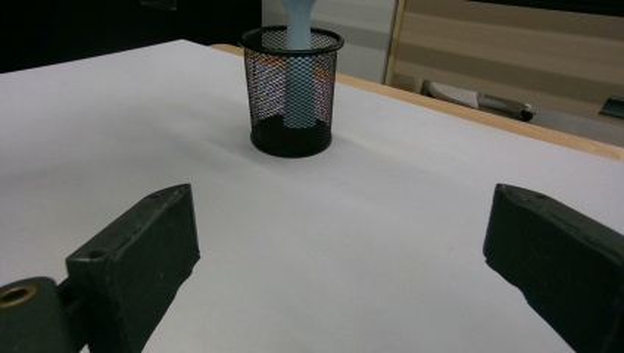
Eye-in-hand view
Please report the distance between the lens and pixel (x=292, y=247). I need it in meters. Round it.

The camera is 0.21 m from pixel (x=292, y=247).

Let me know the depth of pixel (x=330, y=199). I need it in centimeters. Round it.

Roughly 25 cm from the viewpoint.

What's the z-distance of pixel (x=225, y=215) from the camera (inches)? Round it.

9 in.

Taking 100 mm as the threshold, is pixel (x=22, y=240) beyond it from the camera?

Yes

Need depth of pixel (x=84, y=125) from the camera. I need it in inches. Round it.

13 in.

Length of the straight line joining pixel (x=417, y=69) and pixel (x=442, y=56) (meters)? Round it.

My estimate is 0.12 m.

